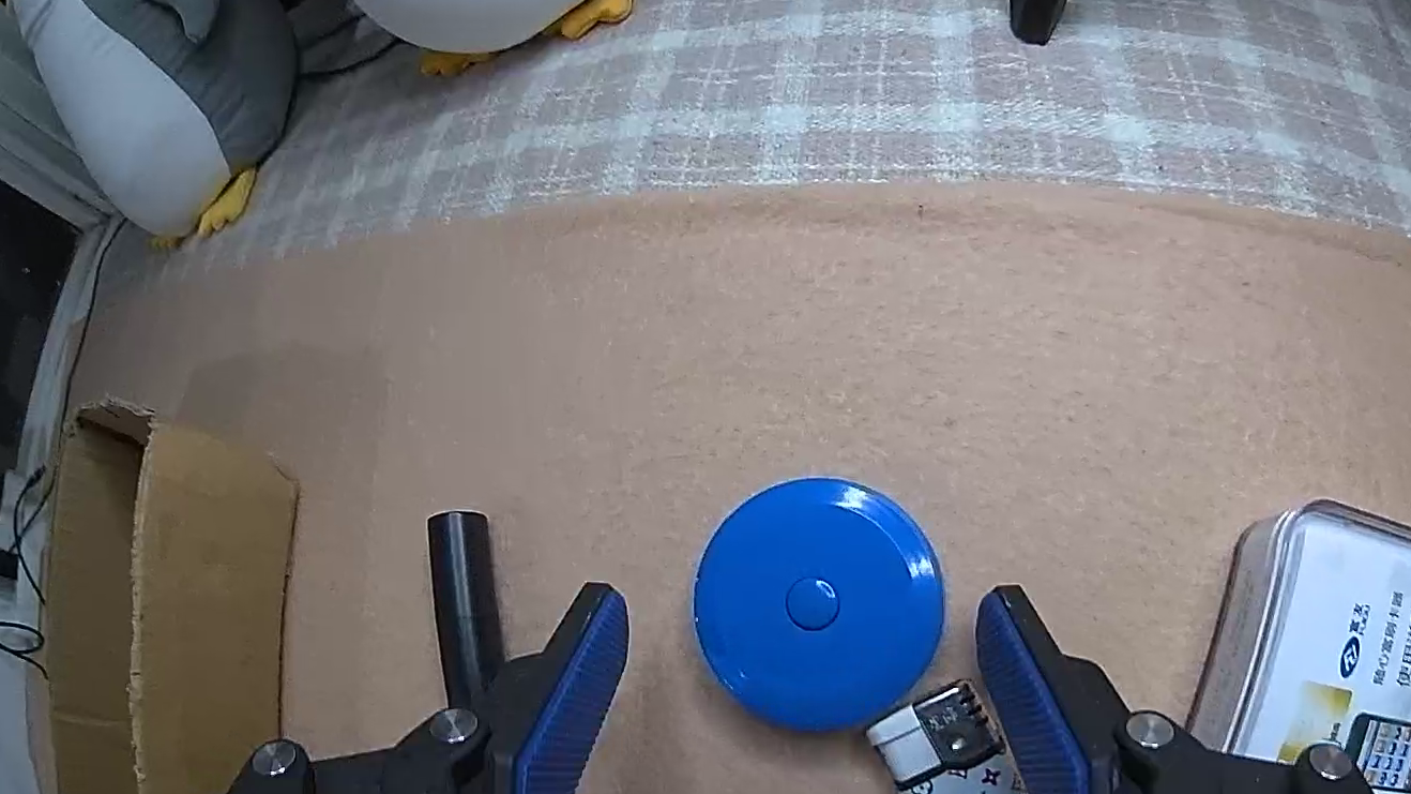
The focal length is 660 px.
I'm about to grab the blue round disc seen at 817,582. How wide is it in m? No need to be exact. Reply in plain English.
About 0.05 meters.
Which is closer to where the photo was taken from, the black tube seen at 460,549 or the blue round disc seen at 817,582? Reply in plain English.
The blue round disc is closest.
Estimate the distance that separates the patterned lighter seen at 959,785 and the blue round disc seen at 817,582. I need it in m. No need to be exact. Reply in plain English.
Around 0.05 meters, point to point.
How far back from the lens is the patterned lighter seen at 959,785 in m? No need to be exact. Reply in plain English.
The depth is 0.11 meters.
